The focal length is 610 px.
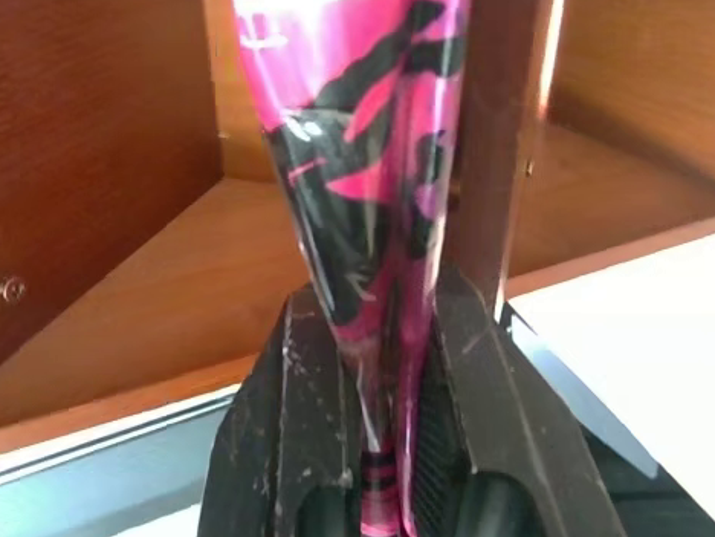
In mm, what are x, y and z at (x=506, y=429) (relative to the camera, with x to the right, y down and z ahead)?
(15, 16, 63)

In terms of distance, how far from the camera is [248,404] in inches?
2.62

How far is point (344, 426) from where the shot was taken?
0.063 m

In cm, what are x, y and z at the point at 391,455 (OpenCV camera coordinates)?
(0.4, 2.2, 7.3)

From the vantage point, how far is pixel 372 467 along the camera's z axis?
0.238 ft

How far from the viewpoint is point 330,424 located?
0.063 meters

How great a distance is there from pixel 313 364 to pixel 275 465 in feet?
0.042

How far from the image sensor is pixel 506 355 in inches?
2.80

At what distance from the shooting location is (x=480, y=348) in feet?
0.234

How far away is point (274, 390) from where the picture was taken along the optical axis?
6.7 cm

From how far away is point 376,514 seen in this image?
3.02 inches

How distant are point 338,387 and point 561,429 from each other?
0.078 ft

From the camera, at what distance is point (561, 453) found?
0.206 feet

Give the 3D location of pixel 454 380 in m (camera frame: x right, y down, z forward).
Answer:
(0.010, 0.012, 0.067)

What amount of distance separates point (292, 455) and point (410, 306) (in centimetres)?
1.9
